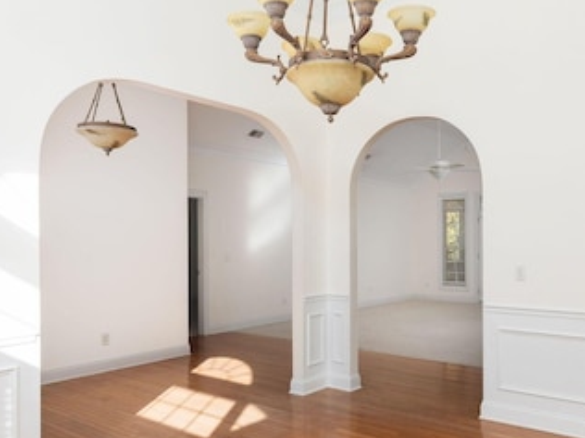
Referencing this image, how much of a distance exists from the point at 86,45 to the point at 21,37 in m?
0.37

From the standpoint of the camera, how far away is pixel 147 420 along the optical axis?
458cm

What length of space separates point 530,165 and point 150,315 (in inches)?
185

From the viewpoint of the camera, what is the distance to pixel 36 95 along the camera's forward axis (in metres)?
3.42

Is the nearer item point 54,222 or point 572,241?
point 572,241

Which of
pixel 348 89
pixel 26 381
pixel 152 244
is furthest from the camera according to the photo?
pixel 152 244

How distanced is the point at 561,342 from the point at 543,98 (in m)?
1.80

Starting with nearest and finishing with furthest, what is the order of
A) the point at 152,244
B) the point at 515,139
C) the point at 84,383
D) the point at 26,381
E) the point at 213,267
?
1. the point at 26,381
2. the point at 515,139
3. the point at 84,383
4. the point at 152,244
5. the point at 213,267

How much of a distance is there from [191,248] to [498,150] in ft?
18.6

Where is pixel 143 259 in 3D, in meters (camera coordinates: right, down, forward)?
(-1.72, 0.49, 6.80)

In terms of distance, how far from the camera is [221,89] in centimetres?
444

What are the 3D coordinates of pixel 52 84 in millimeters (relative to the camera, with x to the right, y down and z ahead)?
(-1385, -784, 3492)

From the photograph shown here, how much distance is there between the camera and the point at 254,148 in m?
9.30

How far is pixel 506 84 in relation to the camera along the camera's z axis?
421 centimetres

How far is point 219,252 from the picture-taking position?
9053 mm

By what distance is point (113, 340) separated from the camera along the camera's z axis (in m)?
6.50

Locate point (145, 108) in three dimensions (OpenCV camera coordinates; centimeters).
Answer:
(-167, -128, 680)

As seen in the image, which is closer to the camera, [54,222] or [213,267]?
[54,222]

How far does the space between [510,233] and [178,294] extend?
4371mm

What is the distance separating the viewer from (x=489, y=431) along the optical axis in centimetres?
400

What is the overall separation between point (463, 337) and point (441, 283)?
4581 millimetres

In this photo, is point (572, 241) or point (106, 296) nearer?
point (572, 241)

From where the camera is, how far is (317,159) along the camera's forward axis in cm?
530
